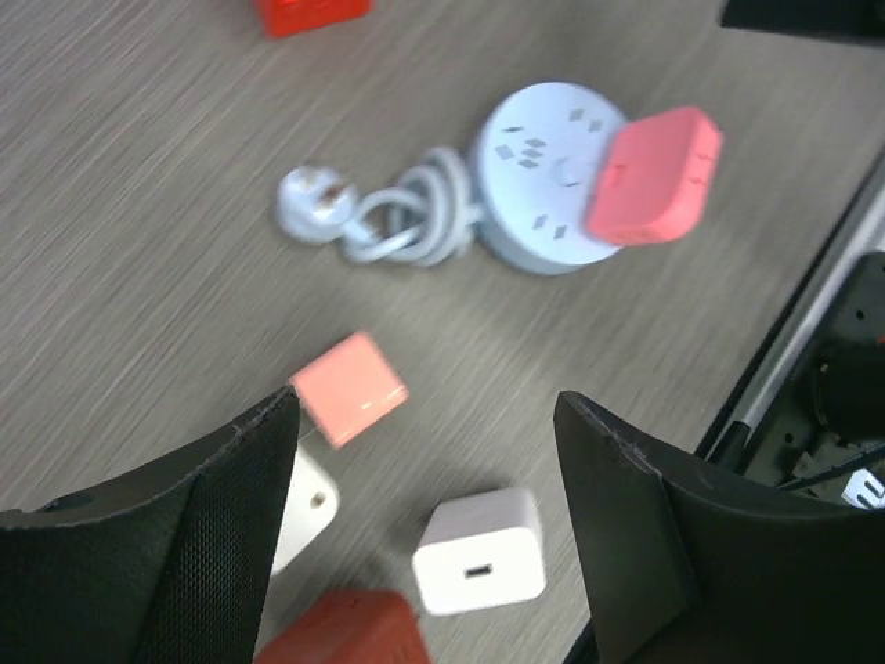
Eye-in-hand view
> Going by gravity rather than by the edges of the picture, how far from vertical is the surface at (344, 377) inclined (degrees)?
84
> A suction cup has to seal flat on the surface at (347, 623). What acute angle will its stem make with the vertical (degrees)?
88
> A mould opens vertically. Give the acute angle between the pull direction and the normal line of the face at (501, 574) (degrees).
25
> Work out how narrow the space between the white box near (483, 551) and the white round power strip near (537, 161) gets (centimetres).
11.2
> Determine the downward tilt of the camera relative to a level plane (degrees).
76
